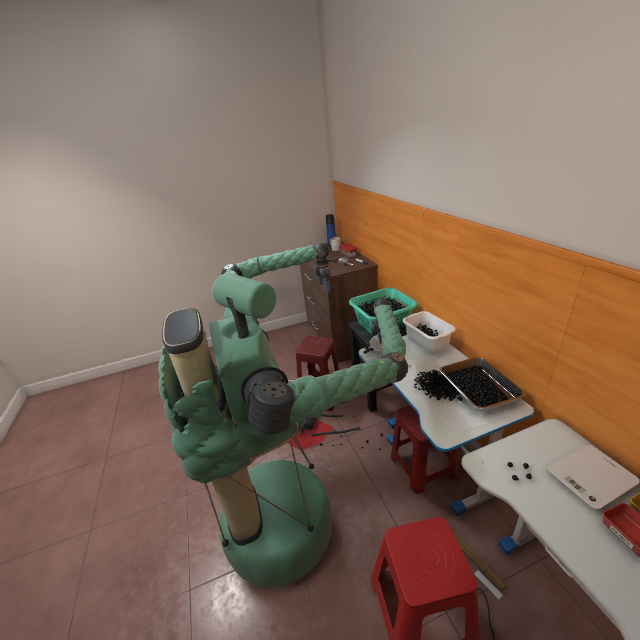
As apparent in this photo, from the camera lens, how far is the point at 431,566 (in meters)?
1.160

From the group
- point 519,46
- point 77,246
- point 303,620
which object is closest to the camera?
point 519,46

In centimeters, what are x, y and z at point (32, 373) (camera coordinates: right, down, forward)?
(-234.2, 43.6, 281.4)

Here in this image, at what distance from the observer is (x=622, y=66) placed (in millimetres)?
925

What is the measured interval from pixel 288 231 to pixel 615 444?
8.360 ft

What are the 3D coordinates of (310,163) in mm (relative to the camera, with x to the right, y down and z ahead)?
(-78, -1284, 2835)

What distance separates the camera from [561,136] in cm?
111.7

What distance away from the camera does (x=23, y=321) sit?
2.624 meters

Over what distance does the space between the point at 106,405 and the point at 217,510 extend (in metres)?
1.421

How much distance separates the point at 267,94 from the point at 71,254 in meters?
1.852

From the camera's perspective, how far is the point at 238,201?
2.774 meters

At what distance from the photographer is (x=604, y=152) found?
3.329 feet

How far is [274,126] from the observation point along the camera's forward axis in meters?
2.624

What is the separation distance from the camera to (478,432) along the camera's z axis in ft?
4.484

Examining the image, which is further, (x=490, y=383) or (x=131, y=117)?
(x=131, y=117)

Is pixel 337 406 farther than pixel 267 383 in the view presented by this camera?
Yes

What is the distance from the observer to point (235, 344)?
1.092 meters

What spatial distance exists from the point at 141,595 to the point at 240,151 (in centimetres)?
273.4

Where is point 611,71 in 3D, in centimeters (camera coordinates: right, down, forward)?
(80.1, -68.3, 95.0)

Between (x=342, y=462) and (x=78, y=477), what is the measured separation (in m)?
1.619

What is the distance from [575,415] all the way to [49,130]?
323.5 cm

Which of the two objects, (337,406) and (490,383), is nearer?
(490,383)

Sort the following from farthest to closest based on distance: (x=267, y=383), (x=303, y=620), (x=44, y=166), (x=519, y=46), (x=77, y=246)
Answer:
1. (x=77, y=246)
2. (x=44, y=166)
3. (x=303, y=620)
4. (x=519, y=46)
5. (x=267, y=383)
